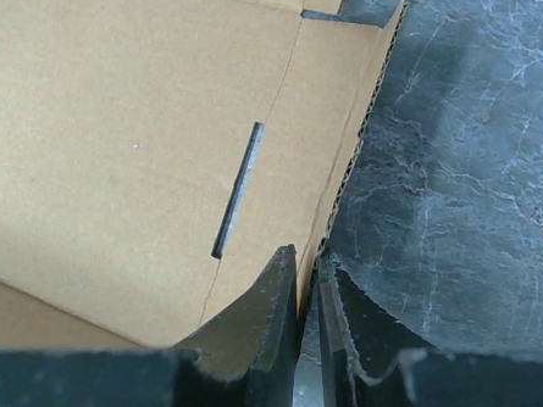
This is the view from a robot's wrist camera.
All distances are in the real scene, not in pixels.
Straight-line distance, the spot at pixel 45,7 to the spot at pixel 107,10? 2.9 cm.
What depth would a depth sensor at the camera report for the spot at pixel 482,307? 16.4 cm.
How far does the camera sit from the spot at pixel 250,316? 9.4 cm.
